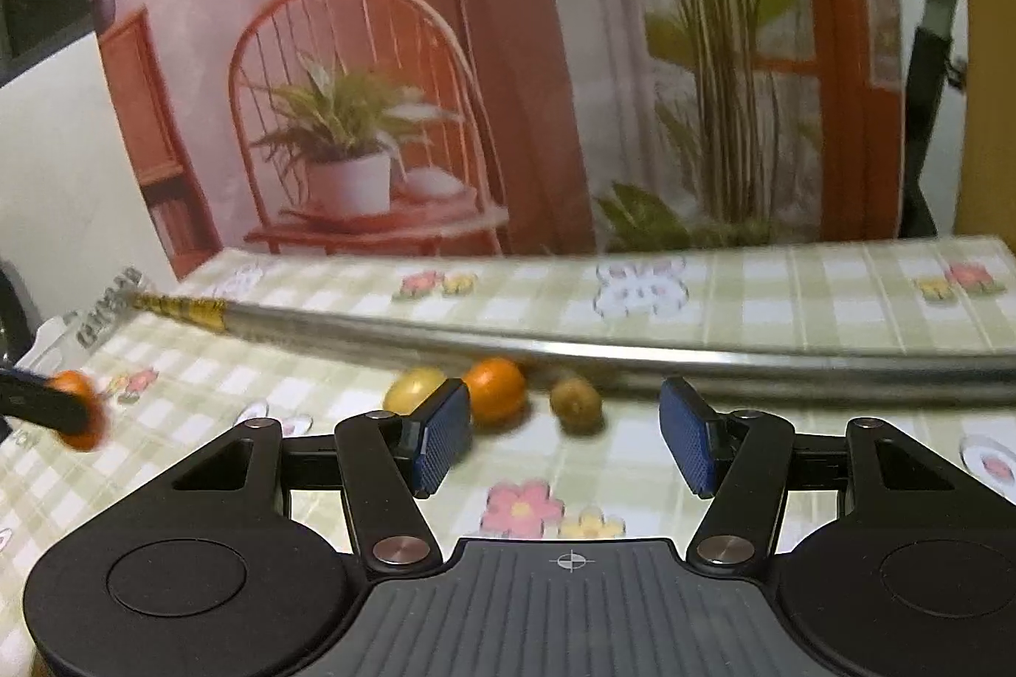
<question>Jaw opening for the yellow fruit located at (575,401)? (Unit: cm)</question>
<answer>2.5 centimetres</answer>
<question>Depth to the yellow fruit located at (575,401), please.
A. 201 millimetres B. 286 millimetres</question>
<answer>B.</answer>
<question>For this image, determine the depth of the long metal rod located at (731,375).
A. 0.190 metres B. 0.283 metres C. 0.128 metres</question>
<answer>B.</answer>
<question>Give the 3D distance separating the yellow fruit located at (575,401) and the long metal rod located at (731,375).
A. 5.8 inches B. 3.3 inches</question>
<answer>B.</answer>
